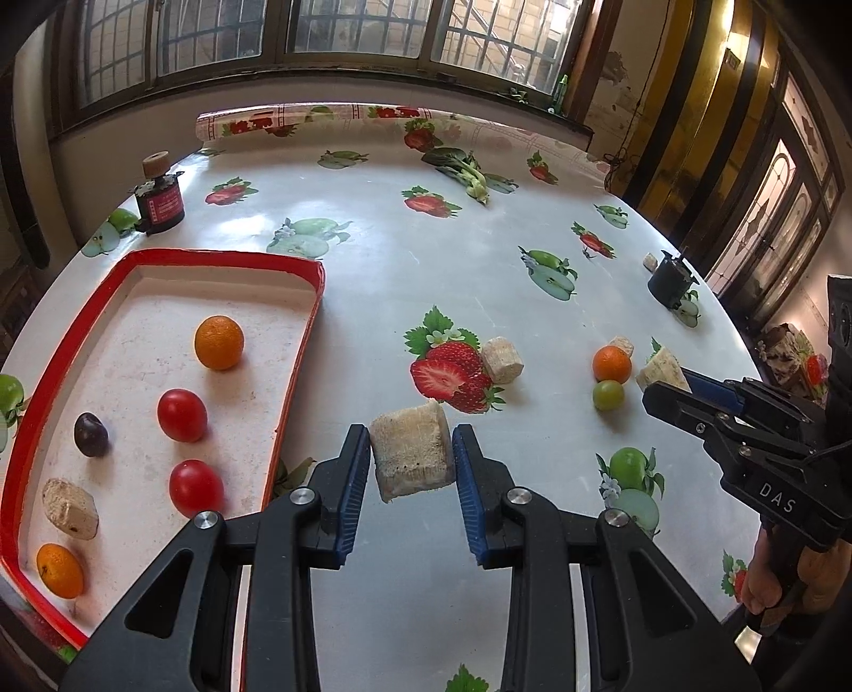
### Between the beige chunk located at (409, 441) and the red-rimmed tray located at (166, 298), how far is it?
24.9 cm

### is the beige chunk located at (409, 441) thinner than 5 cm across
Write 1 for yes and 0 for no.
1

